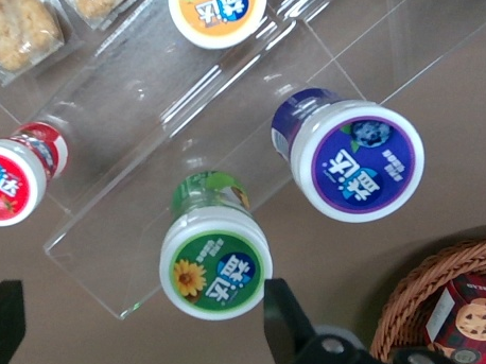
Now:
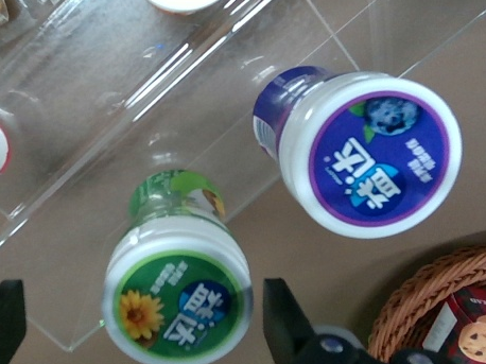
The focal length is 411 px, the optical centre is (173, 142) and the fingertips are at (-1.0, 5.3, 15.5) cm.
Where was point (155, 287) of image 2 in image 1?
[200, 257]
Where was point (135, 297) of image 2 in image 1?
[185, 264]
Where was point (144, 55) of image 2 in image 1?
[180, 76]
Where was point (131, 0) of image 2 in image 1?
[169, 31]
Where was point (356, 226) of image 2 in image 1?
[347, 213]
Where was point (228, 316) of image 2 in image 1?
[253, 280]
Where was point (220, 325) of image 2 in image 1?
[247, 286]
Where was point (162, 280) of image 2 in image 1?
[205, 252]
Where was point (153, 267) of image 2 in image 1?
[198, 243]
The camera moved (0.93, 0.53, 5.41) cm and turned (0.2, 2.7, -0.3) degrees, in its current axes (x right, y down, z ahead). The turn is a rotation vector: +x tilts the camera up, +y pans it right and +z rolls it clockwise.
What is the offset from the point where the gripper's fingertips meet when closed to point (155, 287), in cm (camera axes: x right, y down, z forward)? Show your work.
Same point in image 1: (200, 257)
Lens distortion: small
Corrected for the turn = (200, 257) rotated by (-0.2, -2.7, 0.3) degrees = (180, 258)
Disparity in y = 258 − 287 = -29 px
Pixels from centre = 258 − 142 = 116 px
Depth = (focal length × move down − pixels from centre × move ahead) ÷ disparity = (411 × 0.53 − 116 × 5.41) ÷ (-29) = (217.83 − 627.56) ÷ (-29) = -409.73 ÷ (-29) = 14.1 cm
Right of the camera = (x − centre x) × depth ÷ focal length = (155 − 173) × 14.1 ÷ 411 = -0.6 cm
Down from the camera = (y − centre y) × depth ÷ focal length = (287 − 142) × 14.1 ÷ 411 = 5.0 cm
From the fingertips = (right, down, depth) − fingertips = (-0.6, 5.0, 14.1) − (-1.0, 5.3, 15.5) = (0.4, -0.3, -1.4) cm
Would closing now pinch that exact spot? yes
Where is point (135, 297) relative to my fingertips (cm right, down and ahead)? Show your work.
Same point in image 1: (185, 264)
Lens distortion: small
Corrected for the turn = (185, 264) rotated by (-0.2, -2.7, 0.3) degrees = (165, 266)
Disparity in y = 266 − 297 = -31 px
Pixels from centre = 266 − 142 = 124 px
Depth = (focal length × move down − pixels from centre × move ahead) ÷ disparity = (411 × 0.53 − 124 × 5.41) ÷ (-31) = (217.83 − 670.84) ÷ (-31) = -453.01 ÷ (-31) = 14.6 cm
Right of the camera = (x − centre x) × depth ÷ focal length = (135 − 173) × 14.6 ÷ 411 = -1.3 cm
Down from the camera = (y − centre y) × depth ÷ focal length = (297 − 142) × 14.6 ÷ 411 = 5.5 cm
From the fingertips = (right, down, depth) − fingertips = (-1.3, 5.5, 14.6) − (-1.0, 5.3, 15.5) = (-0.3, 0.2, -0.9) cm
Would closing now pinch that exact spot? yes
